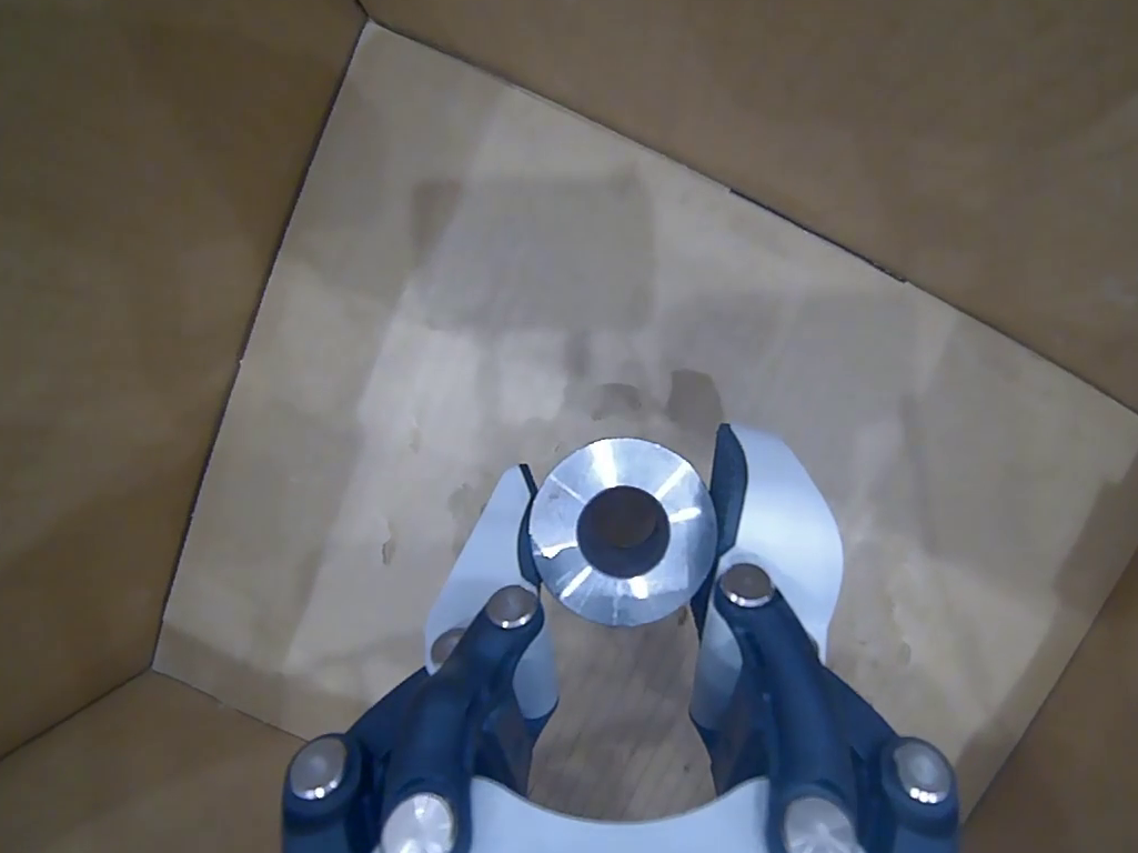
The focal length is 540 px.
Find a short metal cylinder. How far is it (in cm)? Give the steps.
Pixel: (620, 533)
Endpoints: (530, 532), (716, 532)
Size in the image = 716 - 530 = 186 px
Physical size ≈ 3.6 cm
Depth = focal length * physical size / size in the image = 540 * 3.6 / 186 = 10.5 cm
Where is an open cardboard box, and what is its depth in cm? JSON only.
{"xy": [726, 28], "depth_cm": 9.3}
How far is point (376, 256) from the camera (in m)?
0.159
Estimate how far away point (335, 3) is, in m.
0.134
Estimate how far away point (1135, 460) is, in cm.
17.0
